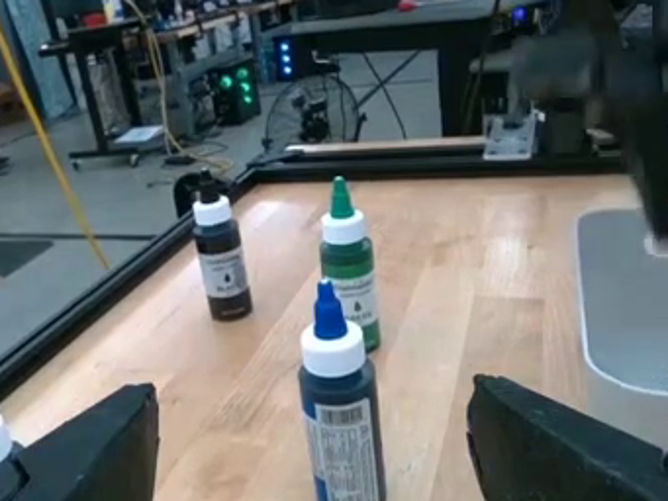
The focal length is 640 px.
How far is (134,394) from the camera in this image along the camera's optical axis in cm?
9.2

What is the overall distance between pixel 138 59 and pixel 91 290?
13.080 ft

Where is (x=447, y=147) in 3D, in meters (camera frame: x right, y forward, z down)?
(0.134, 0.800, -0.123)

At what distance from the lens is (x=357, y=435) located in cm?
28.3

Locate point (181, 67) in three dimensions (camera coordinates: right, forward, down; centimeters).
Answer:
(-102.7, 420.2, -122.1)

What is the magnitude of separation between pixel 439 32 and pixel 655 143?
2.779 ft

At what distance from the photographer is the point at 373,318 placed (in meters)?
0.429

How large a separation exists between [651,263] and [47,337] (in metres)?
0.425

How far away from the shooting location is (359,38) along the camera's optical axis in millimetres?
1212

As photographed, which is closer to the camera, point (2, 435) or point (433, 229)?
point (2, 435)

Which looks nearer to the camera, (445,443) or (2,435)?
(2,435)

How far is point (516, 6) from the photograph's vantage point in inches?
40.62

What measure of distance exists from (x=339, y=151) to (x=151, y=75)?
3.740 metres

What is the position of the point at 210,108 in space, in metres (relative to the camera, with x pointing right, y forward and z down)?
(-0.861, 4.363, -0.978)

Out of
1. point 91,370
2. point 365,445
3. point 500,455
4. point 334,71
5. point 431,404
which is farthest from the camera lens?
point 334,71

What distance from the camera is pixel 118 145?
13.669ft

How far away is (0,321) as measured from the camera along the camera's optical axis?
2304 mm

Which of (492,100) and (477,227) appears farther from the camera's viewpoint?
(492,100)

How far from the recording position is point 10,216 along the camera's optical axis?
352.2cm

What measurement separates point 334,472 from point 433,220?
38.7 centimetres

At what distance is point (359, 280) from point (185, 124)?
4.100 metres

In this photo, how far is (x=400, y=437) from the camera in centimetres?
35.4

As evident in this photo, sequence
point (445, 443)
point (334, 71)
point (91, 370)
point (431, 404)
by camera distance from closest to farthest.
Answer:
point (445, 443) < point (431, 404) < point (91, 370) < point (334, 71)
